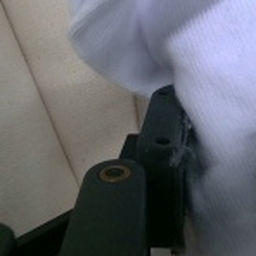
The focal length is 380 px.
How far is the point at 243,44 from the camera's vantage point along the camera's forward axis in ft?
0.269

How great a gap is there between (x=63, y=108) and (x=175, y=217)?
3.27 inches

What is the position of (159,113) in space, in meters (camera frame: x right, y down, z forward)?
(0.008, -0.004, 0.088)

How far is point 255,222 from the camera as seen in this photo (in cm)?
8.5

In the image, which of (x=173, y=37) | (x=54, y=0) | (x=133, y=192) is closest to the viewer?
(x=133, y=192)

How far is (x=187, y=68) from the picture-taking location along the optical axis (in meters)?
0.086

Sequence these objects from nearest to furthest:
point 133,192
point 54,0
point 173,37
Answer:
point 133,192, point 173,37, point 54,0

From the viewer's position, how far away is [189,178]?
0.087 metres

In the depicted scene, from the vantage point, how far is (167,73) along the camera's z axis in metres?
0.097

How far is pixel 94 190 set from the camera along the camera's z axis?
68 mm

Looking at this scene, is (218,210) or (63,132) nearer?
(218,210)

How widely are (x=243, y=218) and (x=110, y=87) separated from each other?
76 mm

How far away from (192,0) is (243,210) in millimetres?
50

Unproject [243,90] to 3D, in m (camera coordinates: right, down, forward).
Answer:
(0.026, -0.008, 0.082)

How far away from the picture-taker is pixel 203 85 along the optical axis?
0.084 metres

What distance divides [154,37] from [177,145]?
0.098 ft

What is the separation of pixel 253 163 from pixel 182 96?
0.023 metres

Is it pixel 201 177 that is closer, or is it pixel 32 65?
pixel 201 177

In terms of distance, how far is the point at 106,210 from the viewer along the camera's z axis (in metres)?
0.064

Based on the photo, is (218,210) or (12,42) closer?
(218,210)

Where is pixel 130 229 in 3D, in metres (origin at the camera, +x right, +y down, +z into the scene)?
(0.001, 0.015, 0.060)

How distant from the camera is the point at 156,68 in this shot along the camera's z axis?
99 mm
